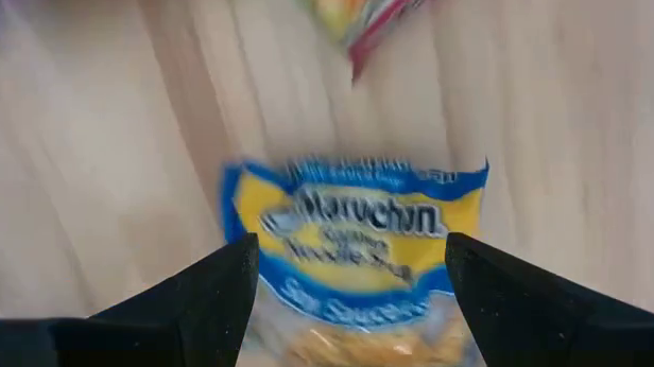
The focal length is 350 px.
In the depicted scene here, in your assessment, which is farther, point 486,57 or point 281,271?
point 281,271

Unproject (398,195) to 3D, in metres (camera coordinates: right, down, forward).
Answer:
(0.036, 0.006, 0.174)

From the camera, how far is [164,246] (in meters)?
0.218

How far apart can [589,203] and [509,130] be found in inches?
2.19

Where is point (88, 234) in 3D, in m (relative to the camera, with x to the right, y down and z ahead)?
(-0.159, 0.034, 0.225)

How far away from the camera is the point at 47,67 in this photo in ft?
0.654

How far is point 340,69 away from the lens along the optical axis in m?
0.174

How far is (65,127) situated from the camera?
20.7 centimetres

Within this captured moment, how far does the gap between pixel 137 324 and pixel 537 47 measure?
0.185 meters

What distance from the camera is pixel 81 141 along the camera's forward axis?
0.208 metres

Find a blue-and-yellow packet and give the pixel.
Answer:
(353, 254)

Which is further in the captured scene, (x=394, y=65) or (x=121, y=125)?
(x=121, y=125)

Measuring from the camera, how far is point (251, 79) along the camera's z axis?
0.598 ft

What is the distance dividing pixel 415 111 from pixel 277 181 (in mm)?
80

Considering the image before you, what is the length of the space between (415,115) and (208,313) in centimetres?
13.9

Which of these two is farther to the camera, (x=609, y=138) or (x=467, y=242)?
(x=609, y=138)

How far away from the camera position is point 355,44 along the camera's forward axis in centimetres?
16.9

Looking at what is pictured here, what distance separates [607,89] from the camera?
158 millimetres
